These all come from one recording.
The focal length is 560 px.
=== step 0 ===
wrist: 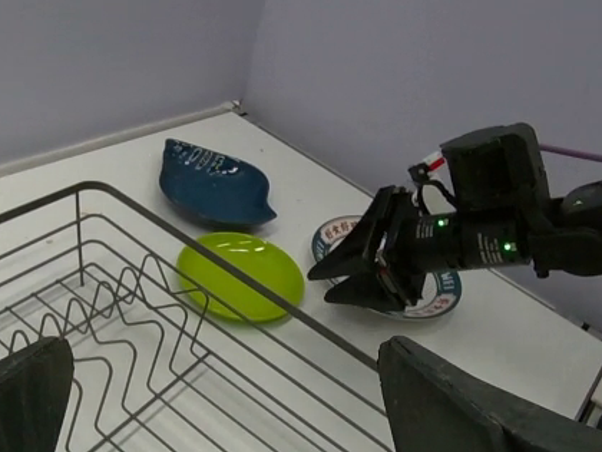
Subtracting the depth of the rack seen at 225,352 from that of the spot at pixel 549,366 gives 0.126 m.
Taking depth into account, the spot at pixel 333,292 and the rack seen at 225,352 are 0.132 m apart.
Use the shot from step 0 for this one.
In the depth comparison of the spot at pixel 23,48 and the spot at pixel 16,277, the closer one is the spot at pixel 16,277.
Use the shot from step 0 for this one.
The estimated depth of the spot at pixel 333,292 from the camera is 0.603 m.
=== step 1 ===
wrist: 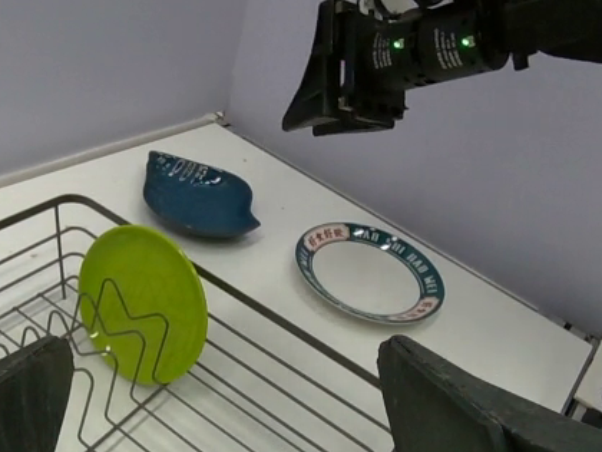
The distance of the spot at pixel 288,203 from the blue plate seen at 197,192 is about 0.149 m.
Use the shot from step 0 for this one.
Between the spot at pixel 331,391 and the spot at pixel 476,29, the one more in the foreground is the spot at pixel 331,391.
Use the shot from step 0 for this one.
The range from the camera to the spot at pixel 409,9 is 0.841 m.
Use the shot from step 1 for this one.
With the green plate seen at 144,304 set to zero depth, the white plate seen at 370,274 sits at 0.253 m.
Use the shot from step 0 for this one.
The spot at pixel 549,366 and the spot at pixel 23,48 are 0.742 m apart.
